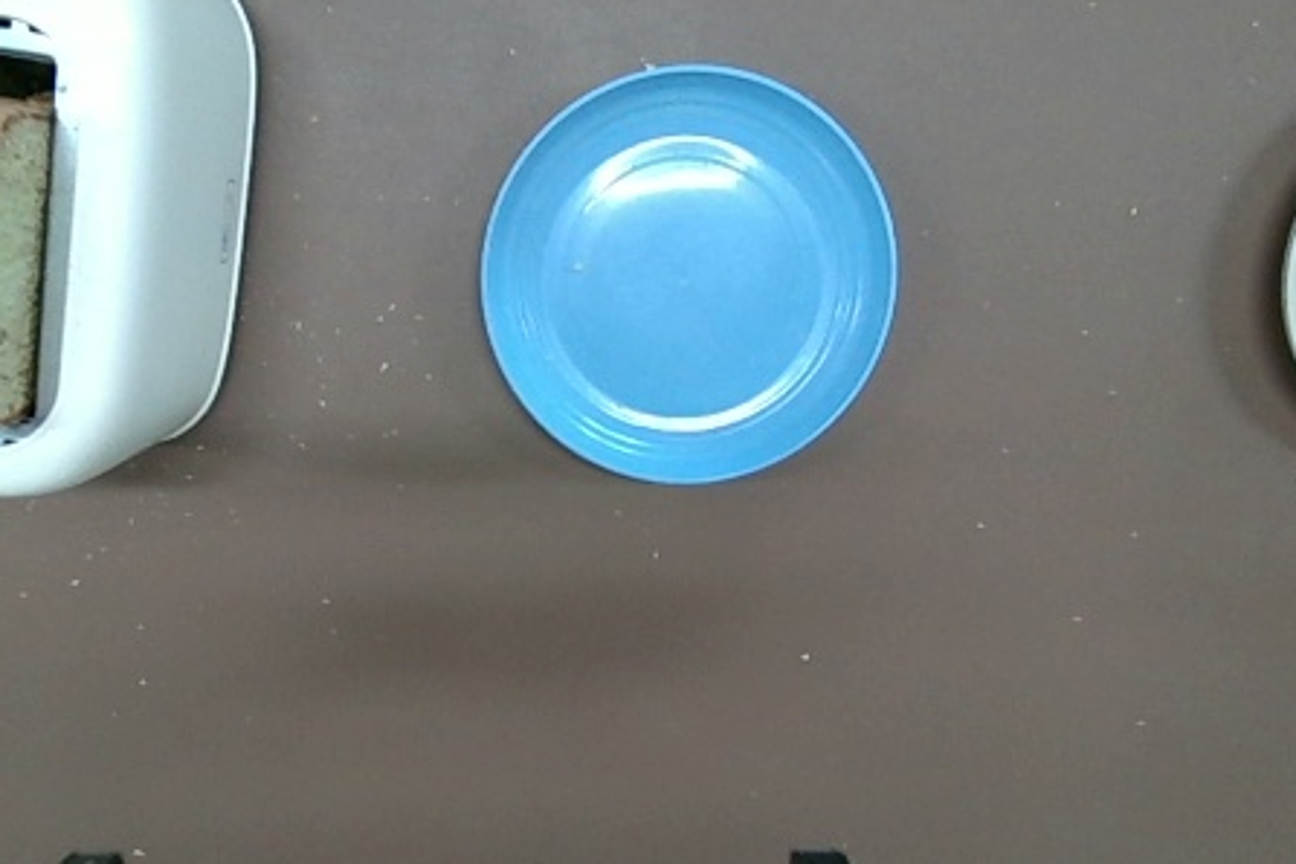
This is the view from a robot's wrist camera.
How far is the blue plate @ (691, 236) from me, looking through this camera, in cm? about 54.8 cm
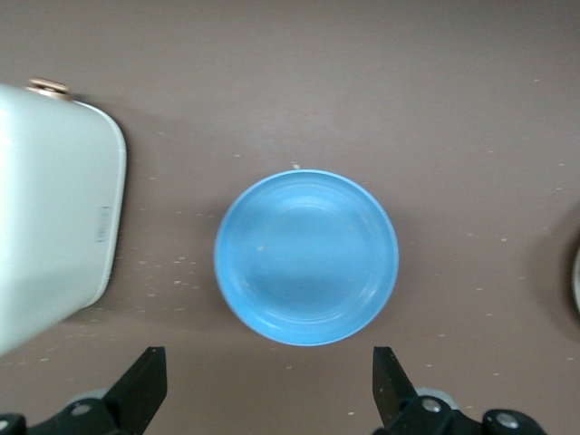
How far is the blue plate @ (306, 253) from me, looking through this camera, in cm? about 40.0 cm
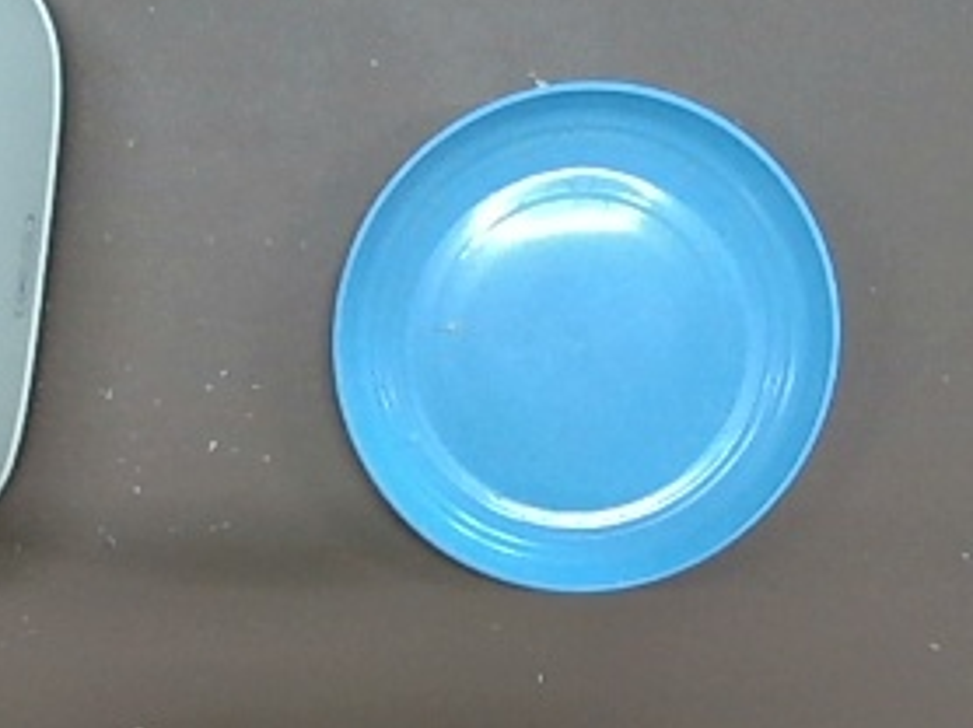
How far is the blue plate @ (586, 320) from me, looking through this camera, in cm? about 54.6 cm
